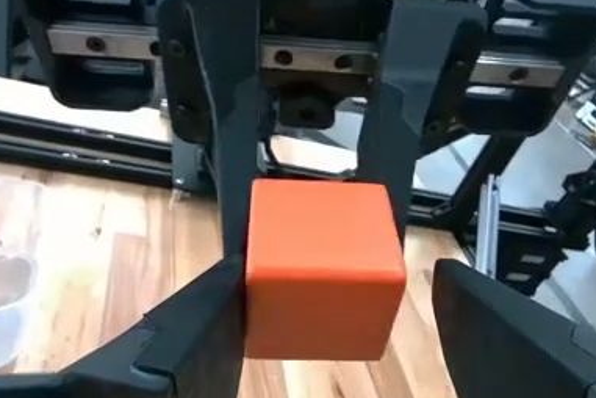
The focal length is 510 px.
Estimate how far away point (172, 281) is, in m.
0.511
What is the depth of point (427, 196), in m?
0.793
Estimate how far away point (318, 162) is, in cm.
80.4
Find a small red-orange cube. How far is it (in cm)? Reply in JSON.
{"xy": [324, 251], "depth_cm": 10.6}
